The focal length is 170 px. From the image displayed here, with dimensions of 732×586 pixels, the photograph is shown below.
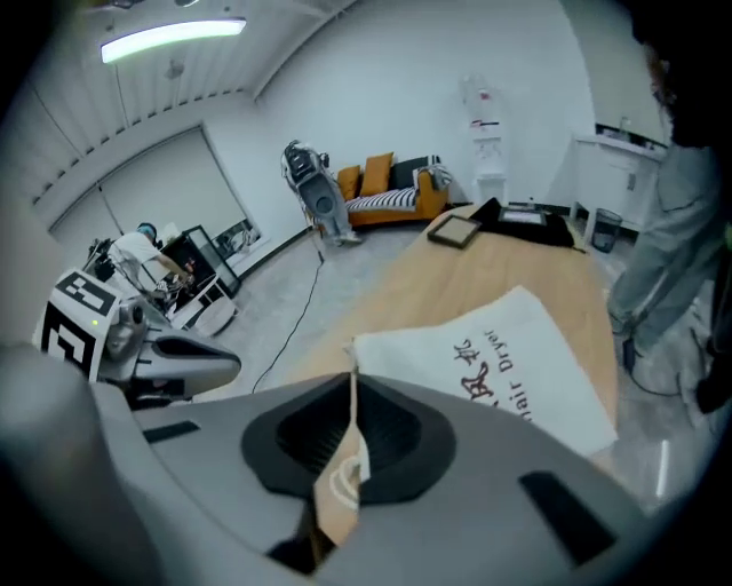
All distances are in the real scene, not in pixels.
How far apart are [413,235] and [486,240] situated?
119.9 cm

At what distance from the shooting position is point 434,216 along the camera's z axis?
53.00 inches

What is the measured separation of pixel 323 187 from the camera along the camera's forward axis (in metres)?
1.461

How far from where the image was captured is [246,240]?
2354mm

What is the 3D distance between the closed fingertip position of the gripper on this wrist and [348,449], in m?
0.173

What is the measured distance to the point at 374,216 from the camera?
163.4 centimetres

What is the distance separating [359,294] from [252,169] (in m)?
2.718

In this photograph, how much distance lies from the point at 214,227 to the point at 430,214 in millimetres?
2818

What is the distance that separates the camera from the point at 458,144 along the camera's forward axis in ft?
3.959

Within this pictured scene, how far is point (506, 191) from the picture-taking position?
107.5 centimetres

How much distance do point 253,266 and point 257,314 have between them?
4.644 feet

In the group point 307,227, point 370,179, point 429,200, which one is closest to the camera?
point 429,200

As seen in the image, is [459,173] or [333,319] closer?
[333,319]

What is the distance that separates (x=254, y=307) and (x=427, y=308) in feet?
5.646

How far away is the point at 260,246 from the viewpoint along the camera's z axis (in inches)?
99.34

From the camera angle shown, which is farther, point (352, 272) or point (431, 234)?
point (352, 272)

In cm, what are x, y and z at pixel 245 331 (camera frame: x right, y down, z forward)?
(-96.3, 33.5, 131.5)

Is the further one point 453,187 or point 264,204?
point 264,204

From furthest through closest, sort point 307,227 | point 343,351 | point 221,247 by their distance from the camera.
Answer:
point 307,227
point 221,247
point 343,351

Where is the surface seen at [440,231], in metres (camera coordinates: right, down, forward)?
(0.235, -0.172, 0.448)

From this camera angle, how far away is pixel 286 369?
2.900ft

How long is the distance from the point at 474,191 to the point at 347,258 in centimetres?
122.0

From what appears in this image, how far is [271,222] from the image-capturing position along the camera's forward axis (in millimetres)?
2577

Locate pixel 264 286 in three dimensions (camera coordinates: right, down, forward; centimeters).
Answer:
(-107.8, -6.5, 186.7)

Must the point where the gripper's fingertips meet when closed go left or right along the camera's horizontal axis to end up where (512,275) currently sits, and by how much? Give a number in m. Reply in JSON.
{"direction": "right", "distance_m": 0.316}

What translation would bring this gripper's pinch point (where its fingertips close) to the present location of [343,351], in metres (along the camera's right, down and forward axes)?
(-0.018, 0.053, 0.191)

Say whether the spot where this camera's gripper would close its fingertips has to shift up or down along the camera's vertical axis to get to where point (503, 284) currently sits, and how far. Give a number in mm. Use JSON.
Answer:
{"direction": "up", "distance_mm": 68}
